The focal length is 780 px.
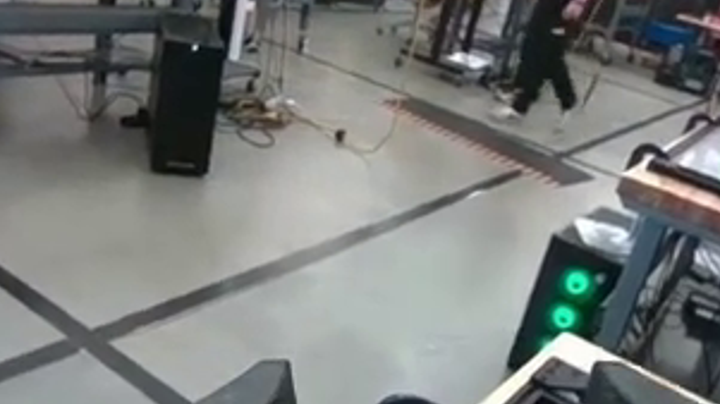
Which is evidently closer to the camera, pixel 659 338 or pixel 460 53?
pixel 659 338

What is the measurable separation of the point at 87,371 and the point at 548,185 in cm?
304.7

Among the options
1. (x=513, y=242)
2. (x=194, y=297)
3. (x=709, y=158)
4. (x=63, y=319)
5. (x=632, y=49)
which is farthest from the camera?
(x=632, y=49)

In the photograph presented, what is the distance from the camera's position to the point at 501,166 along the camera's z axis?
4606mm

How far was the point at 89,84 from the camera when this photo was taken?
13.533 ft

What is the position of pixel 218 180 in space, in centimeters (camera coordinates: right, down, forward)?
(-63.3, -9.1, 352.7)

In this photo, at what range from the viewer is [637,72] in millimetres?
6402

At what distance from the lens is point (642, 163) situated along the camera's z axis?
1766 mm

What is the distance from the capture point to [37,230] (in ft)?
9.00

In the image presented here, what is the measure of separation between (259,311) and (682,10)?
14.826 feet

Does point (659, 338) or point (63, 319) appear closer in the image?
point (63, 319)

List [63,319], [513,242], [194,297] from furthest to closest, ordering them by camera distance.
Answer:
[513,242] > [194,297] > [63,319]

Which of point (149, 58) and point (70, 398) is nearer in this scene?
point (70, 398)

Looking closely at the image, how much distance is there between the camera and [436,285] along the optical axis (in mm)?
2983

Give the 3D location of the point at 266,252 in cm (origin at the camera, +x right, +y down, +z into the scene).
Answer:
(-35.3, 19.5, 295.5)

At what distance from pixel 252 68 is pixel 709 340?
9.749 feet

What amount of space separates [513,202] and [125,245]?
6.821 feet

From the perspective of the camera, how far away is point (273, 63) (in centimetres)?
541.8

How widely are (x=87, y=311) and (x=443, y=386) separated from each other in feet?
3.62

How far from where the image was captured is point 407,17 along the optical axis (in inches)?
279.04

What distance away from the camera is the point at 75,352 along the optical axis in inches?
83.67

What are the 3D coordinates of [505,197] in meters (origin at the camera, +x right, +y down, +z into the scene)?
(0.772, -0.020, 4.102)

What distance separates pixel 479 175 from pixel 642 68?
2790 mm
